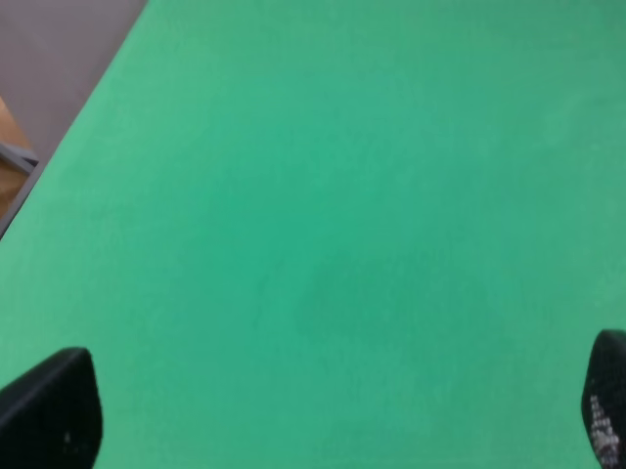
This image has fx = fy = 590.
Between the spot at (563, 322) and the spot at (344, 282), what's the distance in millimeters? Tell me briefly.

approx 109 mm

700 mm: is the spot at (129, 93) farther than that from the camera?

no

Does the spot at (275, 106) lie farther from the camera than the spot at (563, 322)?

yes

